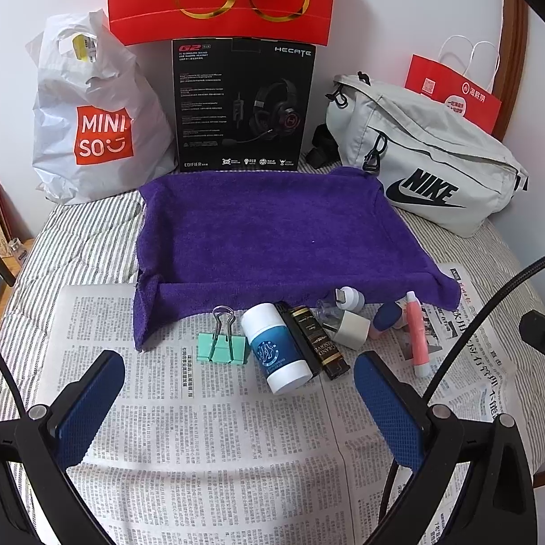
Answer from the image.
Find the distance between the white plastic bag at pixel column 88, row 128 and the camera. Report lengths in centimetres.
The camera is separated from the white plastic bag at pixel column 88, row 128 by 29.2 centimetres.
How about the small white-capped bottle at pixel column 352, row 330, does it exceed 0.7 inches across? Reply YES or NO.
YES
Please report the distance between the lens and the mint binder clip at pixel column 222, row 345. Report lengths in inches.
The camera is separated from the mint binder clip at pixel column 222, row 345 by 9.3 inches.
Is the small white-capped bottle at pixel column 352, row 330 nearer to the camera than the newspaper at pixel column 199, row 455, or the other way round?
Between the newspaper at pixel column 199, row 455 and the small white-capped bottle at pixel column 352, row 330, the one closer to the camera is the newspaper.
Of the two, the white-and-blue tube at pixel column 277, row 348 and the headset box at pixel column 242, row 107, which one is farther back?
Measured from the camera, the farther of the white-and-blue tube at pixel column 277, row 348 and the headset box at pixel column 242, row 107 is the headset box.
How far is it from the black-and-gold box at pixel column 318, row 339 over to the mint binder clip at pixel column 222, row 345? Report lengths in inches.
The mint binder clip at pixel column 222, row 345 lies at a distance from the black-and-gold box at pixel column 318, row 339 of about 3.5 inches.
